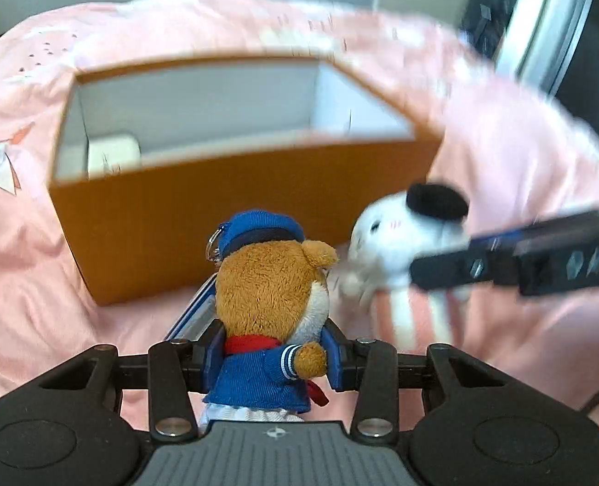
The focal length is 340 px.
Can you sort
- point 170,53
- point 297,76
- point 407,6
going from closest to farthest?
1. point 297,76
2. point 170,53
3. point 407,6

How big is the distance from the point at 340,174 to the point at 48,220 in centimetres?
25.8

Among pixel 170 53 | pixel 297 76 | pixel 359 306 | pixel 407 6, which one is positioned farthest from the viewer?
pixel 407 6

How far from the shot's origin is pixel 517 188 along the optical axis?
1.013ft

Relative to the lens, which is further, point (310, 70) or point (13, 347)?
point (310, 70)

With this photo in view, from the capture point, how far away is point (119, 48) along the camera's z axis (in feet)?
1.438

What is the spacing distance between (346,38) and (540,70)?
1.700 meters

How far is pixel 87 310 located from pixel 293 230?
0.173m

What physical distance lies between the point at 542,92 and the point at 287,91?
6.771 ft

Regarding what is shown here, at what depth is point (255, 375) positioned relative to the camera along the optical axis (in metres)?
0.125

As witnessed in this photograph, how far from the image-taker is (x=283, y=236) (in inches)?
6.18

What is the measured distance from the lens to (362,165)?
0.801 feet

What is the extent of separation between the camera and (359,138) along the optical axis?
0.224m

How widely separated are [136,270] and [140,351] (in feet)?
0.193

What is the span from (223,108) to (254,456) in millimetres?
396

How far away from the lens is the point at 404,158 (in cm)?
26.1

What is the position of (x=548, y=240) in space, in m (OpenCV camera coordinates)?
(0.118, -0.002, 0.131)

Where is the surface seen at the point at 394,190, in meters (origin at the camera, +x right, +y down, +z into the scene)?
(0.082, -0.045, 0.286)

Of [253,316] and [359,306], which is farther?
[359,306]

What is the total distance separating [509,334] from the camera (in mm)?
264

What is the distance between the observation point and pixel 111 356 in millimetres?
84

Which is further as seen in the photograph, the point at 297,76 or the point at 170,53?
the point at 170,53

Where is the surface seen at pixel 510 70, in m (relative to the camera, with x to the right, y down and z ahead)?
(2.075, -1.653, 2.552)
